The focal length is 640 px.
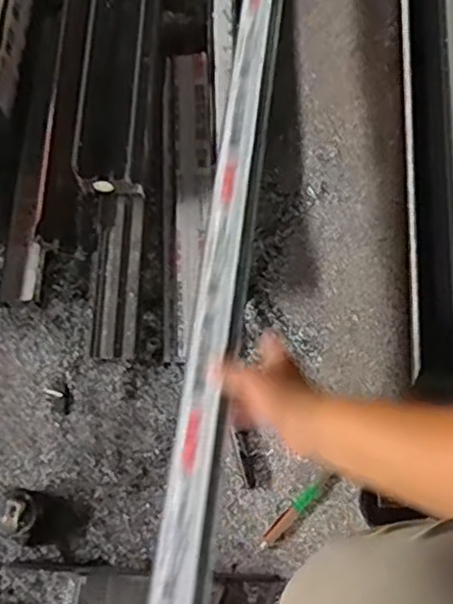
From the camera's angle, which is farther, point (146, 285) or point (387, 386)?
point (146, 285)

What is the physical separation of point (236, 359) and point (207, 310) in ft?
0.23

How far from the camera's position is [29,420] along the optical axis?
798mm

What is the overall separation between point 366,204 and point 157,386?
357mm

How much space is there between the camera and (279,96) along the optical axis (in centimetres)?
92.2

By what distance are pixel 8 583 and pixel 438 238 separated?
61.6cm

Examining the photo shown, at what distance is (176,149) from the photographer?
901mm

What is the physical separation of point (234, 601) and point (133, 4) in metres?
0.76

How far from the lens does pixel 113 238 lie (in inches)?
32.33

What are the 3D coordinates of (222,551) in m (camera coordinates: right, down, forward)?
(-0.004, 0.277, 0.693)

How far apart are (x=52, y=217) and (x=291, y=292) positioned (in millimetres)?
296

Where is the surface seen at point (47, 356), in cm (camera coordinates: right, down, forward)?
(-21.5, 7.1, 82.7)

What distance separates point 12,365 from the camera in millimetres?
830

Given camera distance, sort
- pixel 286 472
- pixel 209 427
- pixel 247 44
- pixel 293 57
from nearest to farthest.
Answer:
pixel 209 427 < pixel 286 472 < pixel 247 44 < pixel 293 57

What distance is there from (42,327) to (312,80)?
1.637 ft

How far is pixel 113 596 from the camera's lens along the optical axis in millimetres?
618

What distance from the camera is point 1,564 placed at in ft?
2.40

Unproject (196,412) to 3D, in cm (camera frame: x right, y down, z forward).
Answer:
(-2.7, 10.6, 60.9)

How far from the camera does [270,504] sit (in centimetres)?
70.8

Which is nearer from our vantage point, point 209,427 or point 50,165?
point 209,427

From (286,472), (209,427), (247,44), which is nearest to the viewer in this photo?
(209,427)

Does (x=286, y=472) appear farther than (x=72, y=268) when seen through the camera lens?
No

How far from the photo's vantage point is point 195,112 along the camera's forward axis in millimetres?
919
